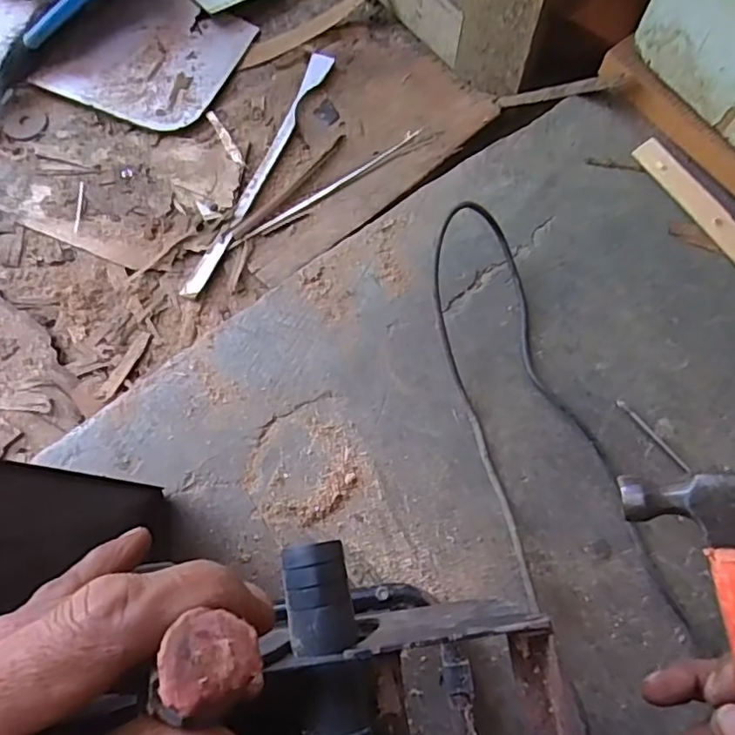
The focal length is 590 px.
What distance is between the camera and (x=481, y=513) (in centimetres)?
50.2

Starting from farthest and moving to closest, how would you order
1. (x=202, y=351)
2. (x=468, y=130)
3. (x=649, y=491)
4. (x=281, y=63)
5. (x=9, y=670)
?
(x=281, y=63), (x=468, y=130), (x=202, y=351), (x=649, y=491), (x=9, y=670)

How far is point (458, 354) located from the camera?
21.16 inches

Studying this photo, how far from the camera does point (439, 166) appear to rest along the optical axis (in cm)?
67.9

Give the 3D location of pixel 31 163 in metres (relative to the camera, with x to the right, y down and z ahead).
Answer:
(-0.436, -0.265, 0.760)

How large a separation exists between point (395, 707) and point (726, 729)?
14.6cm

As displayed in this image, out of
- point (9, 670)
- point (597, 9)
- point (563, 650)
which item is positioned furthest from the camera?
point (597, 9)

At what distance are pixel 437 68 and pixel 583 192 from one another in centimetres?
31.5

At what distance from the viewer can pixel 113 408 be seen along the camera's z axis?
53.6 cm

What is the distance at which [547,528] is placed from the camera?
0.50 metres

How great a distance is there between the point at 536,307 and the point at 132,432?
0.39m

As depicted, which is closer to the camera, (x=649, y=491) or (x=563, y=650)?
(x=649, y=491)

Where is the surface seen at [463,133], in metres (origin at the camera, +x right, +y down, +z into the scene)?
(0.115, -0.279, 0.699)

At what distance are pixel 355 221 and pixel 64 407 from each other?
38.9 cm

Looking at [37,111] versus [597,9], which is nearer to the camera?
[597,9]

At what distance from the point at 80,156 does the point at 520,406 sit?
0.64 metres

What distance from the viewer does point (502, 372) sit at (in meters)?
0.53

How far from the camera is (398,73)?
2.501 ft

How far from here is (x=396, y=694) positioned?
0.936 ft

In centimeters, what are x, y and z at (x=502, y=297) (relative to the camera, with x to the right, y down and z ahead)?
(12.6, -6.6, 55.0)

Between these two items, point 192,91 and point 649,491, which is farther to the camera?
point 192,91

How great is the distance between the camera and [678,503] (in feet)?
0.90

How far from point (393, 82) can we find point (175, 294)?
392 millimetres
